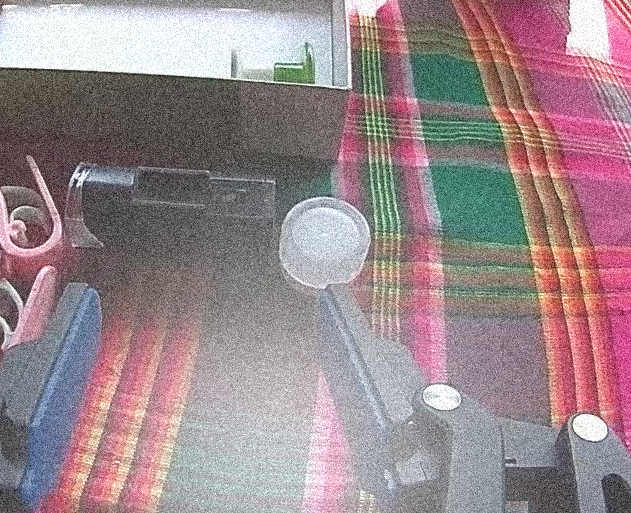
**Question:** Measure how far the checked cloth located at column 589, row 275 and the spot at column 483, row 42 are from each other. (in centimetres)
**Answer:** 14.2 centimeters

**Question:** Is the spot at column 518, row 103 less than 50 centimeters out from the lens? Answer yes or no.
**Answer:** yes

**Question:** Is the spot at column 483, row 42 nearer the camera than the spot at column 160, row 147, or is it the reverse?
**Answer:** the spot at column 160, row 147

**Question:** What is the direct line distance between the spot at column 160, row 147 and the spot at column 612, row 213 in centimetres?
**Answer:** 19.0 centimeters

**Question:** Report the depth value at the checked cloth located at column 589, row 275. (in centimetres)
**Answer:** 18.1 centimeters

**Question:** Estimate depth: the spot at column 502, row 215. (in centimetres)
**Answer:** 19.1 centimeters

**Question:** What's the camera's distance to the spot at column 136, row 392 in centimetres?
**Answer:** 14.2 centimeters

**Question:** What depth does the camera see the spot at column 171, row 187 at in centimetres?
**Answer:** 15.4 centimeters

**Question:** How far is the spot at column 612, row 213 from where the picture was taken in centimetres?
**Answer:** 19.9 centimeters

